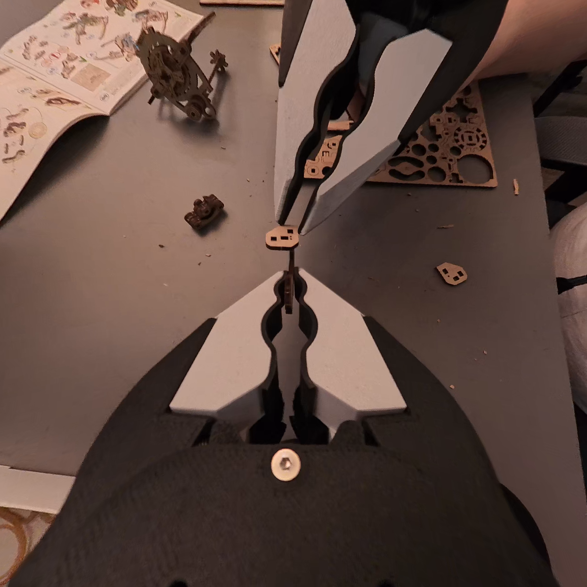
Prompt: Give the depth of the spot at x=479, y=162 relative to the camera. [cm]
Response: 22.4cm.

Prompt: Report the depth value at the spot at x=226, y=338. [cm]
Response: 8.6cm.

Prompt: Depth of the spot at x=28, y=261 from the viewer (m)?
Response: 0.192m.

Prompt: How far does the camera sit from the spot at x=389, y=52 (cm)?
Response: 11.0cm.

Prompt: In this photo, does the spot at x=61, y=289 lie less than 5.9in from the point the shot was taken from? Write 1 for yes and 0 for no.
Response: 0

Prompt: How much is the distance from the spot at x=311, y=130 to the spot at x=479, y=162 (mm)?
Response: 193mm.

